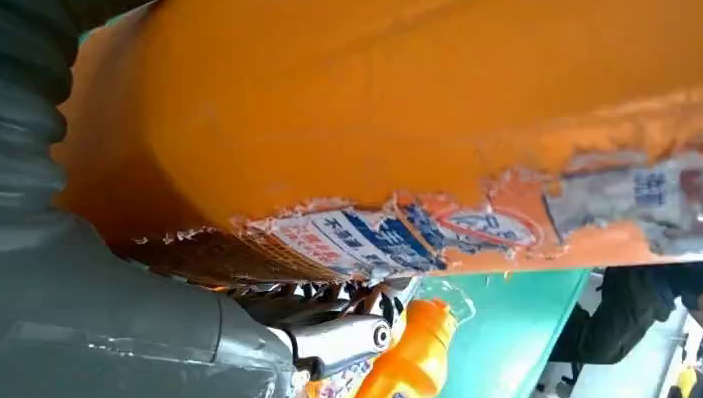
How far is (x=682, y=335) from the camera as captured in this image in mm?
1867

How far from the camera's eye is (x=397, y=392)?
0.35m

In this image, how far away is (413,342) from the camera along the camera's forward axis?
14.30 inches

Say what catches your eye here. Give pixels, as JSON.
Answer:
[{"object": "bottle", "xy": [428, 102]}]

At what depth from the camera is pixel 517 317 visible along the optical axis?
2.015ft

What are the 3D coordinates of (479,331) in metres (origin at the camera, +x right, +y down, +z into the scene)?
(0.163, 0.169, 0.543)

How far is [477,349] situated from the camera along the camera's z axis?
54.8 centimetres

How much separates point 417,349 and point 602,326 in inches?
62.79

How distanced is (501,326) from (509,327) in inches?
1.08

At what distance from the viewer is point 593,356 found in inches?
64.65

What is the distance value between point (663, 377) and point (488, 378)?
175.9cm

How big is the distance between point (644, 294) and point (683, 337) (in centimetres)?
56.5

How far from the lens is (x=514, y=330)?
0.61m

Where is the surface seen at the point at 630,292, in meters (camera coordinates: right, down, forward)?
(1.034, 0.347, 1.572)

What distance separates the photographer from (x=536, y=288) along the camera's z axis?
64.2 cm
